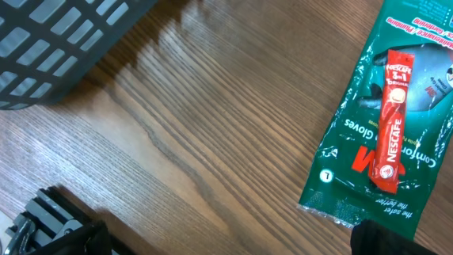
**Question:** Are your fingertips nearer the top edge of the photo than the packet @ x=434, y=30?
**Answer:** no

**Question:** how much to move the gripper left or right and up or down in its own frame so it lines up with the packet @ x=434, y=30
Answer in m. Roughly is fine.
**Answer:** right 0.22 m, then up 0.06 m

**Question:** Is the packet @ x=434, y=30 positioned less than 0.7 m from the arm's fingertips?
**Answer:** yes

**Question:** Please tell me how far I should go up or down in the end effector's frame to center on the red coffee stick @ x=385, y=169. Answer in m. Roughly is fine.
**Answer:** down 0.08 m

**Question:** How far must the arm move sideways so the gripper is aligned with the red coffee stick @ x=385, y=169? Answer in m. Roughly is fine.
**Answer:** right 0.16 m

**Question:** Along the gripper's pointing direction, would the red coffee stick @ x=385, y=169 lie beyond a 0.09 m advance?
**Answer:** yes

